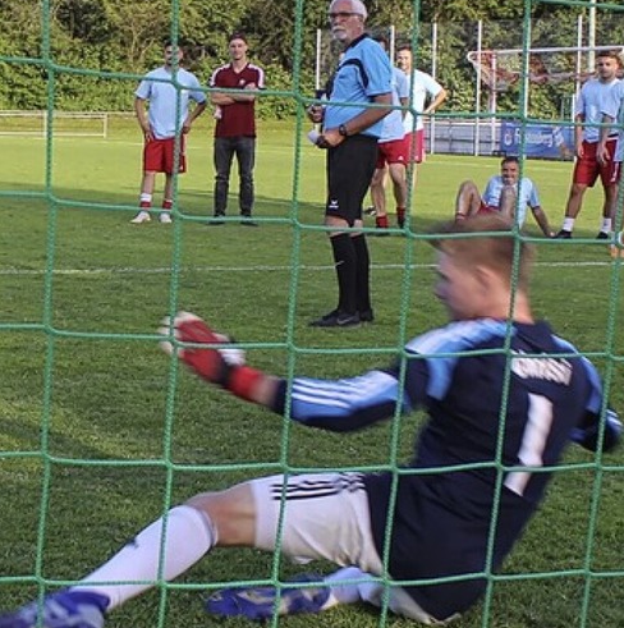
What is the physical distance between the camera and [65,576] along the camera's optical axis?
2.89 meters

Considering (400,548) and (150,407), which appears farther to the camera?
(150,407)

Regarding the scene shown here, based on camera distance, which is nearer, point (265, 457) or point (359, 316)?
point (265, 457)

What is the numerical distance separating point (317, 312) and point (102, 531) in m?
3.33

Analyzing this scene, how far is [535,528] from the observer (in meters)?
3.35

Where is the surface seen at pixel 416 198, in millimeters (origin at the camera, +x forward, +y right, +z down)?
(13173, 1135, -1254)

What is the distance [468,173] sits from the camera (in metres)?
18.5

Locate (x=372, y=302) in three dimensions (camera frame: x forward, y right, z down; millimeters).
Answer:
(6743, 339, -64)

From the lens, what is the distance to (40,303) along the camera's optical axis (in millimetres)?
6243

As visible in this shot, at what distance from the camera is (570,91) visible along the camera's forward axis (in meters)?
20.5

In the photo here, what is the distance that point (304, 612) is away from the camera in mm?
2787

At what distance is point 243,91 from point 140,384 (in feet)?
8.43

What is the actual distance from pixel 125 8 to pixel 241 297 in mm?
16378

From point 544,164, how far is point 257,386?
19.9 meters

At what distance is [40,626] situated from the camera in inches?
89.4

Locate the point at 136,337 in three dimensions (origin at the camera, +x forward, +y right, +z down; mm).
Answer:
(2362, -346, 45)

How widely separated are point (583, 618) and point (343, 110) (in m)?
3.87

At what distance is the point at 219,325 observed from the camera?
582 centimetres

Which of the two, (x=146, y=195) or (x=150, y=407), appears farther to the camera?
(x=146, y=195)

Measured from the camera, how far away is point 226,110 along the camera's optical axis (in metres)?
10.8

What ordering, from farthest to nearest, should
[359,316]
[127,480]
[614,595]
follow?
[359,316]
[127,480]
[614,595]

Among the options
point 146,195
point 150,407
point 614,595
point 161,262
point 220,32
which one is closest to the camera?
point 614,595

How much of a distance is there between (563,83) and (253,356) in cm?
1610
